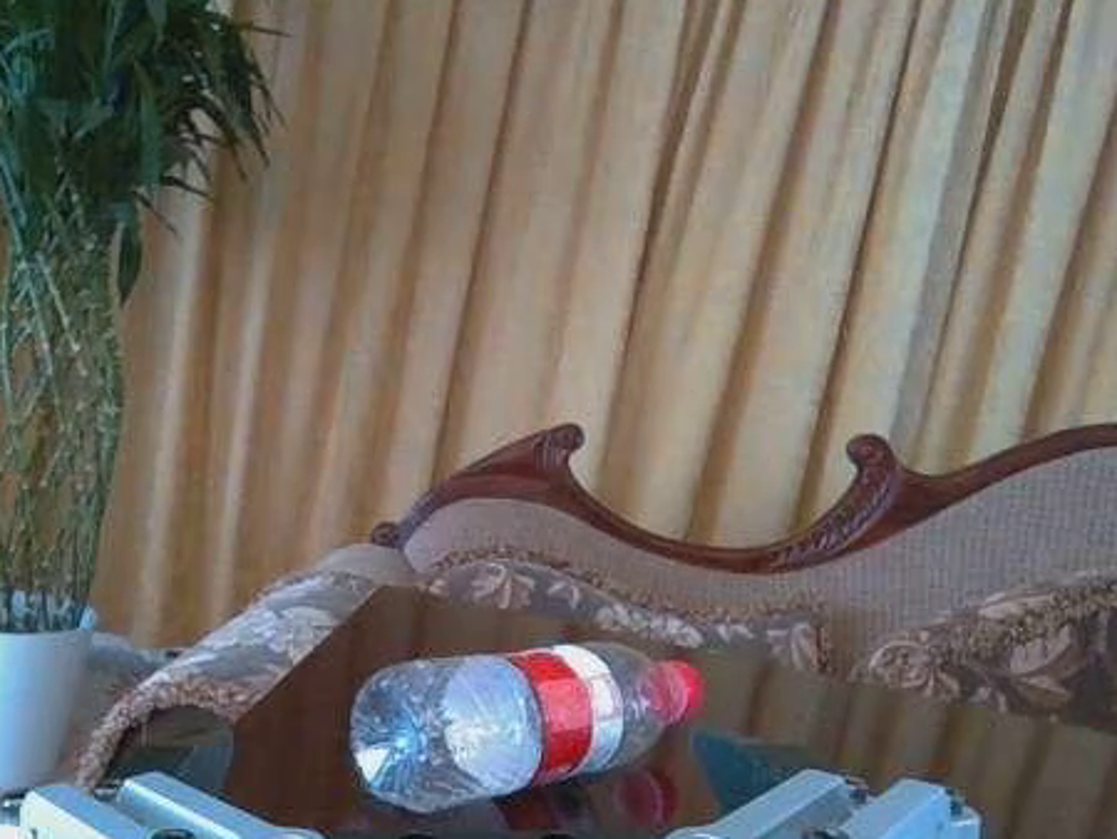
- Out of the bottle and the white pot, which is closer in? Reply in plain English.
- The bottle.
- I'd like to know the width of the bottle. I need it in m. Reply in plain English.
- Something like 0.058m.
